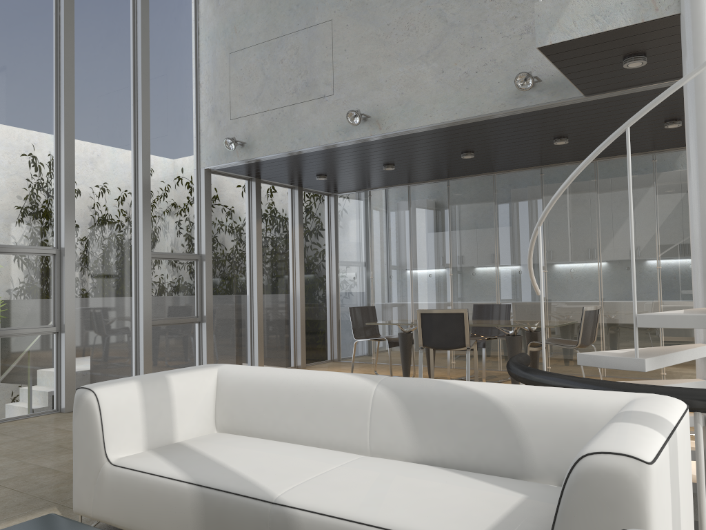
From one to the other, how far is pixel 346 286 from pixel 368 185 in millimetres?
1649

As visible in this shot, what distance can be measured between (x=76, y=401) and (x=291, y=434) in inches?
41.6

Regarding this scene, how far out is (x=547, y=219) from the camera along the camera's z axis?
792cm

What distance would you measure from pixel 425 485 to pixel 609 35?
3033 millimetres

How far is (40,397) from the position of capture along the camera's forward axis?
590 cm

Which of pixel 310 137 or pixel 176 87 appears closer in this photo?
pixel 310 137

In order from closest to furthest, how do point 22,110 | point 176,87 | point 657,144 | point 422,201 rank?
point 22,110, point 657,144, point 176,87, point 422,201

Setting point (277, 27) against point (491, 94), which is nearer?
point (491, 94)

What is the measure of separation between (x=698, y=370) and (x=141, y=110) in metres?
5.98

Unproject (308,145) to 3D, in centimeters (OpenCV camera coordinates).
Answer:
(-49, -131, 668)

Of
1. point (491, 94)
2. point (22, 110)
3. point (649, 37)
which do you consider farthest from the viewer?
point (22, 110)

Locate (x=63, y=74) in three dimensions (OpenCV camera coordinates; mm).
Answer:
(-2895, -1901, 6119)

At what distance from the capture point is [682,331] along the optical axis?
703 centimetres

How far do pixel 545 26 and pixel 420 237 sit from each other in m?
5.15

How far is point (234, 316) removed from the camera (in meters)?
8.08

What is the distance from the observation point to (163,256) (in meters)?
7.12

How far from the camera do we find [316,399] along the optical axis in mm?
3039

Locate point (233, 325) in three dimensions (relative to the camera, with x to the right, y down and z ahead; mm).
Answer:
(-1577, 795, 8059)

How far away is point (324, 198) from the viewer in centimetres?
984

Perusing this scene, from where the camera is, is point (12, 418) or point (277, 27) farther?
point (277, 27)

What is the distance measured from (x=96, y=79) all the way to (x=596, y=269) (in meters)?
6.21

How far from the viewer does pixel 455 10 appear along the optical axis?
5.72 meters

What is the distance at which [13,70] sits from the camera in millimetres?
5816
